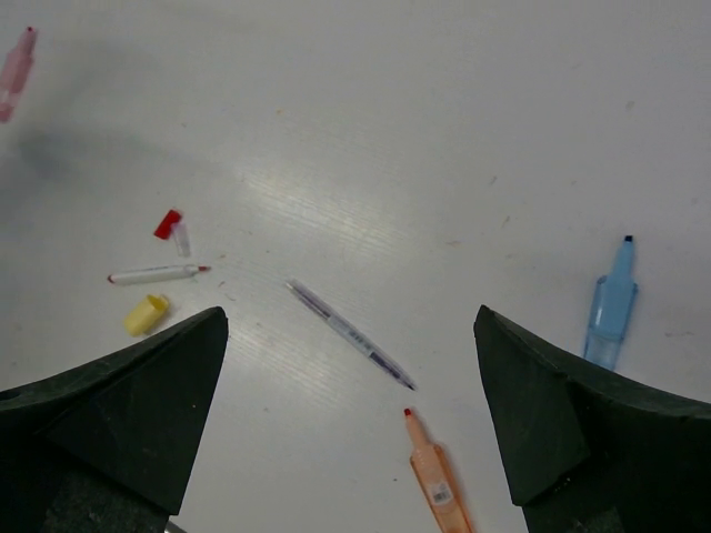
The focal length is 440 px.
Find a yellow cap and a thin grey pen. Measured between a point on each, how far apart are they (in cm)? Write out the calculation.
Yellow cap: at (147, 313), depth ~ 41.8 cm
Thin grey pen: at (339, 324), depth ~ 38.3 cm
Gap across the image ~ 18.7 cm
Depth gap = 41.8 - 38.3 = 3.5 cm
Total distance = sqrt(gap across the image**2 + depth gap**2) = sqrt(18.7**2 + 3.5**2) = 19.0 cm
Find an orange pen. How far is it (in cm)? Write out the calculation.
Pixel: (428, 460)
Opposite edges: (418, 480), (450, 466)
Size in pixels = sqrt((450 - 418)**2 + (480 - 466)**2) = 35 px
True size ~ 2.8 cm
Distance from the camera = focal length * true size / size in pixels = 440 * 2.8 / 35 = 35.2 cm
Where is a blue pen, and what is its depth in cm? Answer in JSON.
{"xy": [616, 289], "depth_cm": 32.4}
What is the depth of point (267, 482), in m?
0.387
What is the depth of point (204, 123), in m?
0.445
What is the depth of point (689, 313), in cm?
31.9
